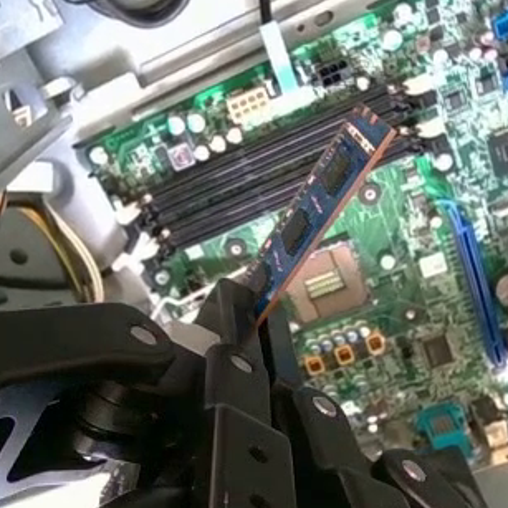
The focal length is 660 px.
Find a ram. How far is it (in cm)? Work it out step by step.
Location: (326, 202)
Edges: (253, 289), (379, 118)
Span in pixels = sqrt((379 - 253)^2 + (289 - 118)^2) = 212 px
True span ≈ 4.4 cm
Depth = focal length * true span / span in pixels = 660 * 4.4 / 212 = 13.7 cm
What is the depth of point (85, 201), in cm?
35.0
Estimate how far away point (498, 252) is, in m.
0.351
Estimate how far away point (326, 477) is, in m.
0.100
